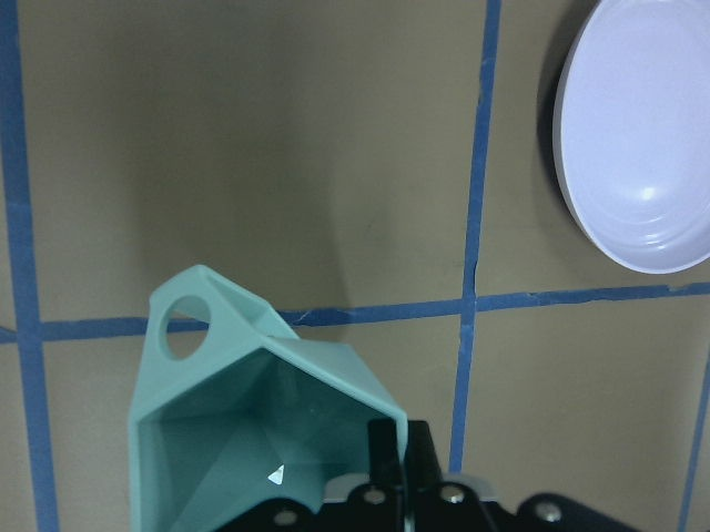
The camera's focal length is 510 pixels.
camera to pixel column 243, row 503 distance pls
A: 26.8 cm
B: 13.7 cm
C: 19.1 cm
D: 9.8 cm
C
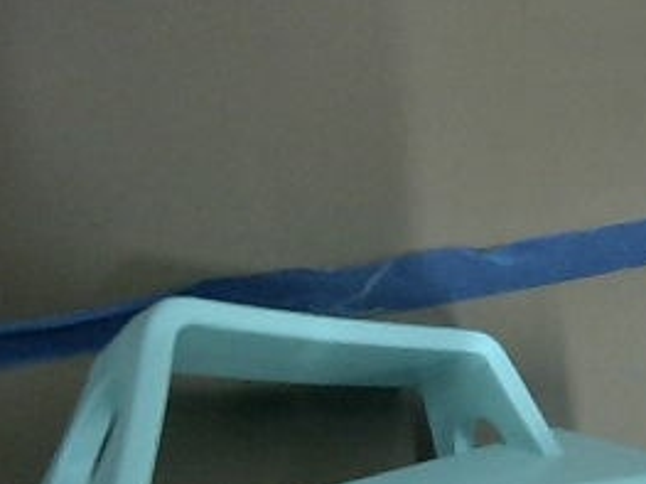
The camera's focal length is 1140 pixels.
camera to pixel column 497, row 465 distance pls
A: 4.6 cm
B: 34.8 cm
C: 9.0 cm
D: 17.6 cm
D
